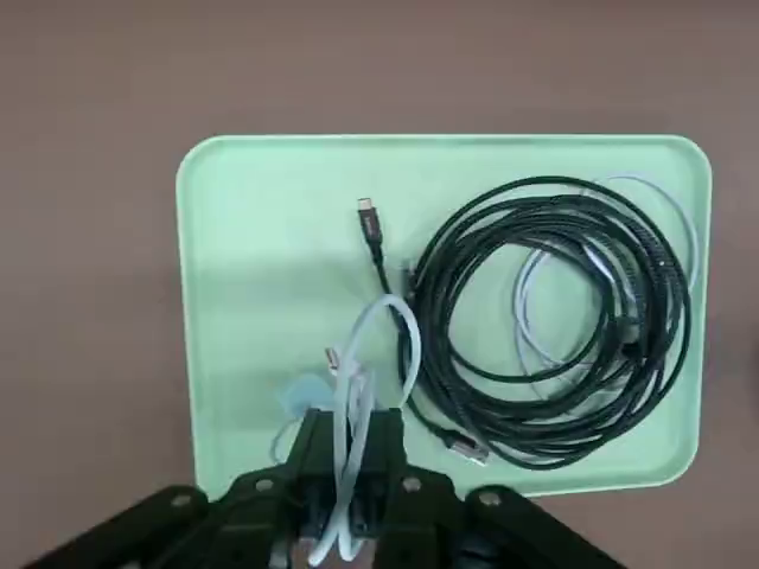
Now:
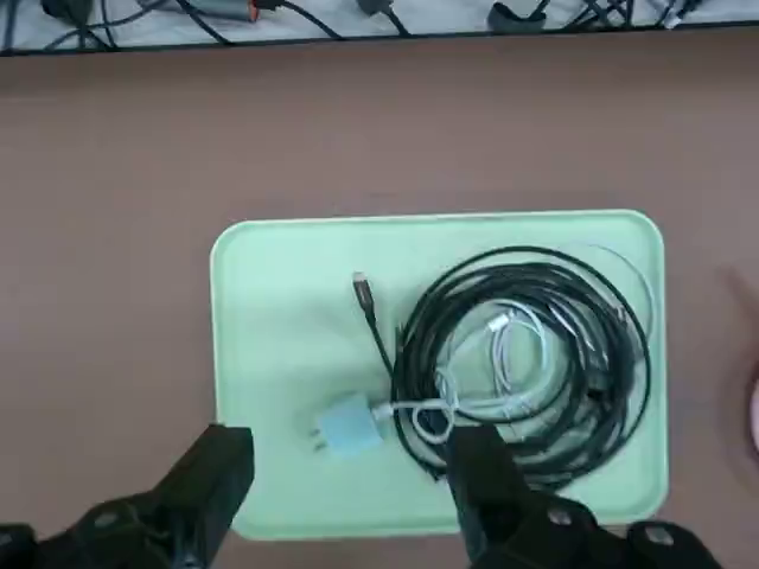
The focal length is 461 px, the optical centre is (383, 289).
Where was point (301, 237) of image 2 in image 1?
[290, 159]
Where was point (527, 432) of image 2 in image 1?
[549, 391]
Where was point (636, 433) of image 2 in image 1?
[671, 390]
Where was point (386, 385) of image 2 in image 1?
[391, 341]
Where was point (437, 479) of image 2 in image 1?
[449, 446]
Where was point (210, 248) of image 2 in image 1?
[175, 170]
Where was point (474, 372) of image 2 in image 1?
[493, 324]
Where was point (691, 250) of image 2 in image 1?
[740, 185]
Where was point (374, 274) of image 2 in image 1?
[381, 204]
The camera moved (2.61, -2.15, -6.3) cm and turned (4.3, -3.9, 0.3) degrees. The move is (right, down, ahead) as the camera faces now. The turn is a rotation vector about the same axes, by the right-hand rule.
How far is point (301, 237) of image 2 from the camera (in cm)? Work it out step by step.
Match in image 1: (290, 159)
Lens distortion: small
Corrected for the turn = (290, 159) rotated by (-4.3, 3.9, -0.3) degrees = (323, 197)
Shift in y = 197 - 237 = -40 px
Pixels from centre = 197 - 289 = -92 px
Depth = (focal length · move down - pixels from centre · move ahead) / shift = (461 · (-2.15) - (-92) · (-6.3)) / (-40) = (-991.15 - 579.6) / (-40) = -1570.75 / (-40) = 39.3 cm
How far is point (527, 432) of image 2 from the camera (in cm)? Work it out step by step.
Match in image 1: (549, 391)
Lens distortion: small
Corrected for the turn = (549, 391) rotated by (-4.3, 3.9, -0.3) degrees = (590, 430)
Shift in x = 590 - 527 = 63 px
Pixels from centre = 590 - 383 = 207 px
Depth = (focal length · move right - pixels from centre · move ahead) / shift = (461 · 2.61 - 207 · (-6.3)) / 63 = (1203.21 - (-1304.1)) / 63 = 2507.31 / 63 = 39.8 cm
